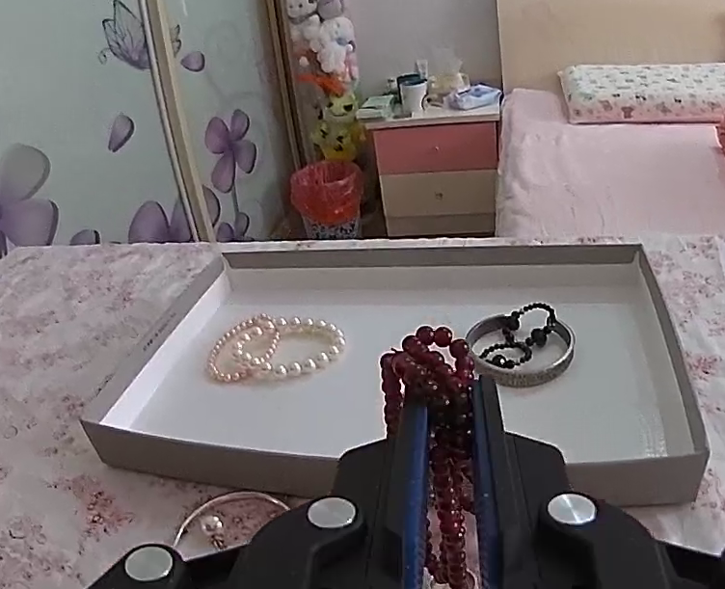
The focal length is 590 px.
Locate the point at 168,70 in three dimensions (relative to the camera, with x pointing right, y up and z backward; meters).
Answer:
(-0.568, 0.615, -1.545)

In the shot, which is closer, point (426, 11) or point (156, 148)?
point (156, 148)

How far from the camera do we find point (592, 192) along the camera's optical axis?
49.71 inches

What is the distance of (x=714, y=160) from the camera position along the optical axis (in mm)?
1317

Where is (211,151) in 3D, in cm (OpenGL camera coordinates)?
(-48.8, 44.2, -181.9)

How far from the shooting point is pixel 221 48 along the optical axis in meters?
1.83

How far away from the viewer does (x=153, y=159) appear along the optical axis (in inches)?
61.65

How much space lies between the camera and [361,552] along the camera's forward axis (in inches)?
2.87

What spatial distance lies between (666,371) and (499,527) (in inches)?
10.71

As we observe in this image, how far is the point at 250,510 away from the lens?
0.28 meters

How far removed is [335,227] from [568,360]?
5.978ft

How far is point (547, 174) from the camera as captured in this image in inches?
54.74

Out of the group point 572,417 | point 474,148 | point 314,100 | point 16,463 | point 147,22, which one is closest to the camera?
point 572,417

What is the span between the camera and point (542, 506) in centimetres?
7.3

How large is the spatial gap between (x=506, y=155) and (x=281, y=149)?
1056 millimetres

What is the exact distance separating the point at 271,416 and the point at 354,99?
6.526ft

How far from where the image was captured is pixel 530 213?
122.3 cm

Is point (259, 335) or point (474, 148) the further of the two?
point (474, 148)

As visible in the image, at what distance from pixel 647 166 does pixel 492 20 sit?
1033 mm

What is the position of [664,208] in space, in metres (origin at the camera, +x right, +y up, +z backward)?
(0.643, 0.179, -1.148)

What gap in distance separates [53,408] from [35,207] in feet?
3.10

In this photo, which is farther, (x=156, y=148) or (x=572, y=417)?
(x=156, y=148)

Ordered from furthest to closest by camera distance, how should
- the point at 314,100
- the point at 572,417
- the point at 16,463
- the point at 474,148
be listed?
the point at 314,100
the point at 474,148
the point at 16,463
the point at 572,417
